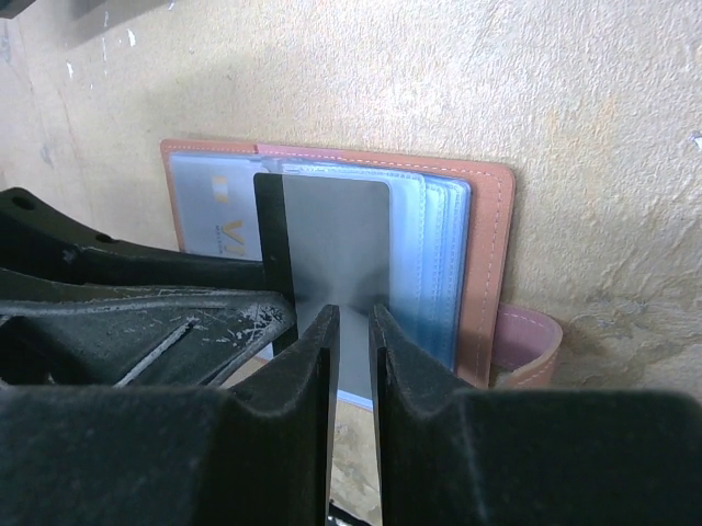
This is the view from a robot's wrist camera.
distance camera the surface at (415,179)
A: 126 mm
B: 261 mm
A
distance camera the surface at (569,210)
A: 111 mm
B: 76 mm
A
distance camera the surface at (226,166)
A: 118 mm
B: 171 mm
B
